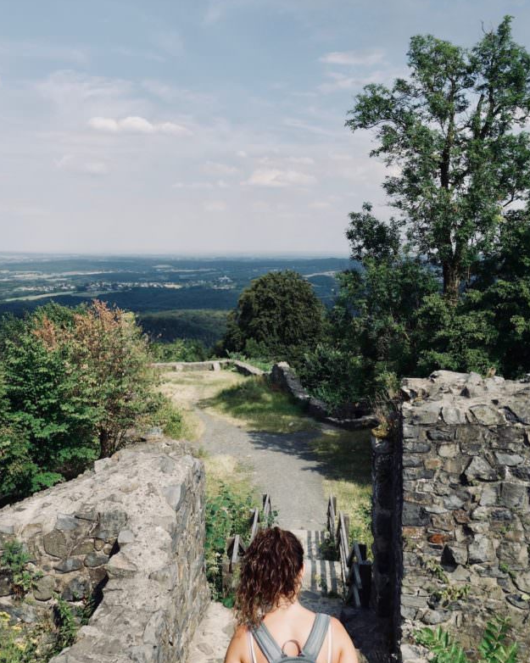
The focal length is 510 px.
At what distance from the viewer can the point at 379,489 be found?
266 inches

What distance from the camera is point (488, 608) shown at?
17.9 ft

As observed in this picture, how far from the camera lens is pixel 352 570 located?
7332 millimetres

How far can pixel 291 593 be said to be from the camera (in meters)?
2.55

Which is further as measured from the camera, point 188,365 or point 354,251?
point 188,365

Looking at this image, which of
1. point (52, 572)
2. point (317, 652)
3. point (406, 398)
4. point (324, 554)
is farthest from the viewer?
point (324, 554)

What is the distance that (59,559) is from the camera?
522cm

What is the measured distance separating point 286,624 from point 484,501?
3677 mm

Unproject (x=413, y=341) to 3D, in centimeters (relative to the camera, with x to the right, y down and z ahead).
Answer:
(379, 25, 1294)

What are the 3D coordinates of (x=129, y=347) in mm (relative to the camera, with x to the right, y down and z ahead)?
(-3514, 409, 13146)

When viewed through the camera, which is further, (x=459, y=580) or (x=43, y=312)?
(x=43, y=312)

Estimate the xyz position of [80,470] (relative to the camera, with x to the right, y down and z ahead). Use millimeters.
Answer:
(-4056, 3045, 11126)

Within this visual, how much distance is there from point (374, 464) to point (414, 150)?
394 inches

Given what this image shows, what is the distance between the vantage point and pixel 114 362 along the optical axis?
1293 centimetres

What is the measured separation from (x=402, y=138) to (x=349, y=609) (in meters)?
11.8

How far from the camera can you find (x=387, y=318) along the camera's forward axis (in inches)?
537

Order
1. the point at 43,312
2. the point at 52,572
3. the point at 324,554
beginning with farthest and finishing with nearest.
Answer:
the point at 43,312 → the point at 324,554 → the point at 52,572

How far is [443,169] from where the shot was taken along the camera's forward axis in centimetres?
1397

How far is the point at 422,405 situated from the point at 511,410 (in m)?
0.91

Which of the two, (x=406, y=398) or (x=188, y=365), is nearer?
(x=406, y=398)

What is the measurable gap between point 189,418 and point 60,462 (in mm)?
9075

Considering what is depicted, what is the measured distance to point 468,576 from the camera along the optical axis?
5.48 metres

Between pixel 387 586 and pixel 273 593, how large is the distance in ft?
16.2
